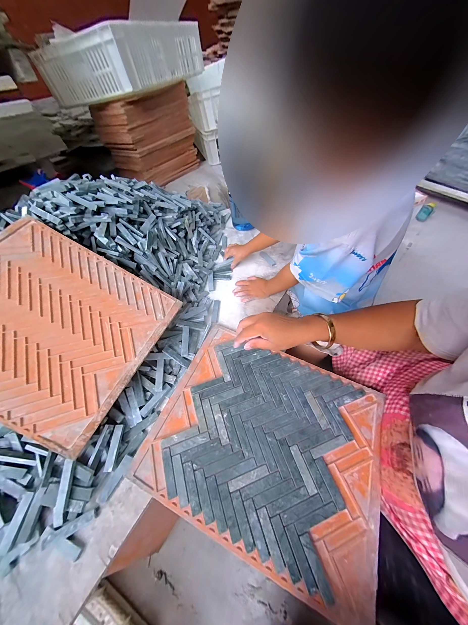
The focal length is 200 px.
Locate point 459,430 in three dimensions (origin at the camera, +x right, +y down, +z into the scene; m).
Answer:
(0.221, 0.115, 0.198)

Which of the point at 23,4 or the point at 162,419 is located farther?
the point at 23,4

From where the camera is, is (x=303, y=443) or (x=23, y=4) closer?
(x=303, y=443)

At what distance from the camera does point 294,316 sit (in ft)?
1.745

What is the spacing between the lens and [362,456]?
0.327 m

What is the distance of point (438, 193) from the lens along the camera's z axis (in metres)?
1.400

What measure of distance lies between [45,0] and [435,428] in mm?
2598

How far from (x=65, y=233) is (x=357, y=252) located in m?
0.554

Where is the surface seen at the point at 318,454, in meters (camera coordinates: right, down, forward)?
(0.137, 0.229, 0.326)

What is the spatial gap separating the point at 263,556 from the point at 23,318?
0.507 meters

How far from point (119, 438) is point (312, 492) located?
316 mm

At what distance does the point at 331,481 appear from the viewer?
0.307 metres

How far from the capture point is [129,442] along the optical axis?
343mm

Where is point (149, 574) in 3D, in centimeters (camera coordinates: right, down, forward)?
(-23.0, 70.8, 54.5)

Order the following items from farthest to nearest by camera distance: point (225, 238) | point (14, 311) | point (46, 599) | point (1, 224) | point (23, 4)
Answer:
point (23, 4), point (225, 238), point (1, 224), point (14, 311), point (46, 599)

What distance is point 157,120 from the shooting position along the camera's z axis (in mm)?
815

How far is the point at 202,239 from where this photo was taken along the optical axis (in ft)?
1.983

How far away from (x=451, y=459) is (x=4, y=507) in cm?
56.7

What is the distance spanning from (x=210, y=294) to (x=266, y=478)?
38.6cm

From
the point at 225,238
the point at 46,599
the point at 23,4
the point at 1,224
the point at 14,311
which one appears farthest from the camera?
the point at 23,4

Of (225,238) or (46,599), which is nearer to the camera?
(46,599)

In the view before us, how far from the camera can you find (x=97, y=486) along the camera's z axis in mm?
309

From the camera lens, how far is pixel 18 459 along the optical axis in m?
0.312
